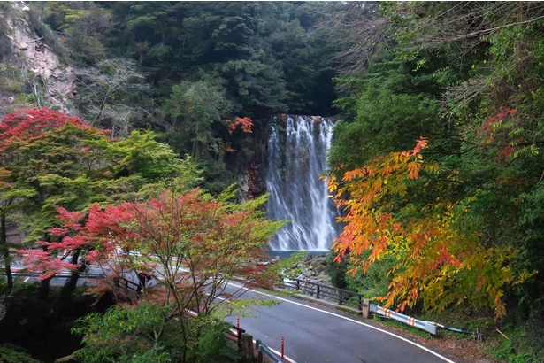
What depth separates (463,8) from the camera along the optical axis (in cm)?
693

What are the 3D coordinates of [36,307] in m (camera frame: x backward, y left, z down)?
(-13.35, 7.55, 4.04)

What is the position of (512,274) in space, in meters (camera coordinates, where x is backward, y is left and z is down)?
(-6.81, -3.94, 1.53)

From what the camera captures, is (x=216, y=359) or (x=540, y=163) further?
(x=216, y=359)

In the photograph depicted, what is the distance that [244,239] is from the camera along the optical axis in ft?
27.0

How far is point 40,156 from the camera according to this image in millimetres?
12398

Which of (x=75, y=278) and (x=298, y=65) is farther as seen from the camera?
(x=298, y=65)

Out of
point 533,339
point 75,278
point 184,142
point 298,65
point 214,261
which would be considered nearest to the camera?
point 214,261

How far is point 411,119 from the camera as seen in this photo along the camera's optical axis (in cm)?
522

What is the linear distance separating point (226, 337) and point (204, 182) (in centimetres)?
1962

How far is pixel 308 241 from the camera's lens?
31438 mm

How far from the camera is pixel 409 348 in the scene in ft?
35.3

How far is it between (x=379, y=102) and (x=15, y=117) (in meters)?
11.9

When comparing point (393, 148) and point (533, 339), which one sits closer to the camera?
point (393, 148)

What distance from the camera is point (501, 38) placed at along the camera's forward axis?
542cm

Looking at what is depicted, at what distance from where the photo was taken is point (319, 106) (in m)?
41.3

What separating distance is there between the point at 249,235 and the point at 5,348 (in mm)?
7746

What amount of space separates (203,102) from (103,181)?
15.9 meters

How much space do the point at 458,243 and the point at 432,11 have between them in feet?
14.3

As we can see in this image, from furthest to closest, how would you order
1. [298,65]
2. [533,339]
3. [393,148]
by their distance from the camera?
[298,65] > [533,339] > [393,148]

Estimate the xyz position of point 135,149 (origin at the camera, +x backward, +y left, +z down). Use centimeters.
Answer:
(-1302, 426, -101)

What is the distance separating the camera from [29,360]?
10.6 m

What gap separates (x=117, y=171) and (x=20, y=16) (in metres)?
18.5
